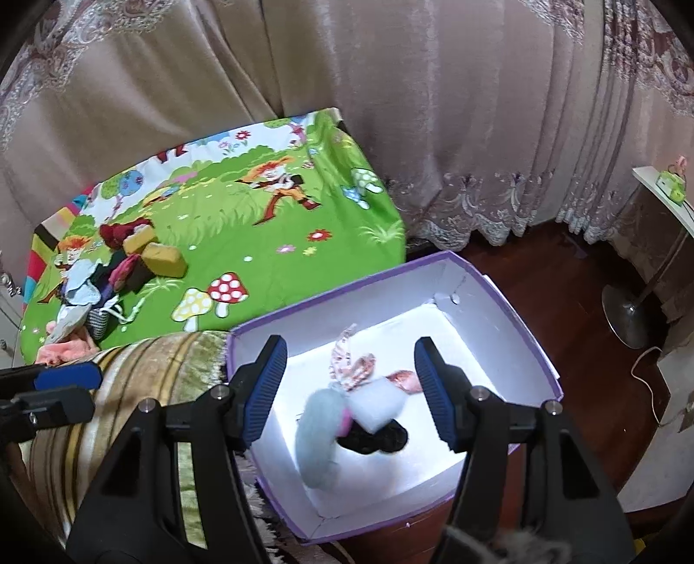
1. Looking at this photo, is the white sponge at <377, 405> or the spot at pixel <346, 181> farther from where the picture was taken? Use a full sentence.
Of the two, the white sponge at <377, 405> and the spot at pixel <346, 181>, the farther is the spot at pixel <346, 181>.
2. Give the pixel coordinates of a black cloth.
<377, 440>
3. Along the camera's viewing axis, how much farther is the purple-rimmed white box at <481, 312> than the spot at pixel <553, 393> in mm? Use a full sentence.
The additional distance from the camera to the purple-rimmed white box at <481, 312>, beyond the spot at pixel <553, 393>, is 116 millimeters.
